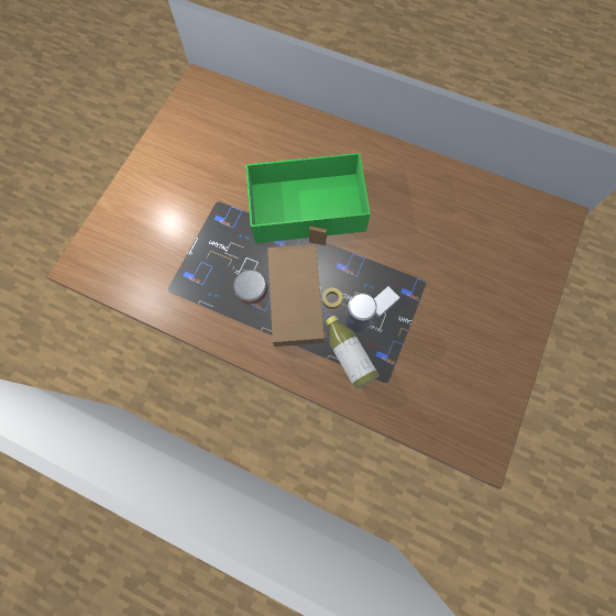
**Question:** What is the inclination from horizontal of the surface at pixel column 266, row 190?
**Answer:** 0°

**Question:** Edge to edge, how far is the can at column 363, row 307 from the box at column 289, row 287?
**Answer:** 59 mm

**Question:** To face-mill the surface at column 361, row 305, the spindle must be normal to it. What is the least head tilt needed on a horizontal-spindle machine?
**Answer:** 90°

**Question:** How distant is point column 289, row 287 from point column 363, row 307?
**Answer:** 203 mm

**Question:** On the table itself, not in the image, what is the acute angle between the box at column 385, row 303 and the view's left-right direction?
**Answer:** 42°

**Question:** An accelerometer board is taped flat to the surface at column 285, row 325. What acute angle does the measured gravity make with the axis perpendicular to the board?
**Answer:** 0°

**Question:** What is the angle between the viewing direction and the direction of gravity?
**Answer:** 18°

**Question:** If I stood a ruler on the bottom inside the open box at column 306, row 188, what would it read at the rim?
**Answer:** 89 mm

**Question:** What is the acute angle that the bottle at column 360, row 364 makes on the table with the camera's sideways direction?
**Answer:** 62°

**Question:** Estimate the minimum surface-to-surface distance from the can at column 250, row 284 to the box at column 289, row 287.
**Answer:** 9 mm

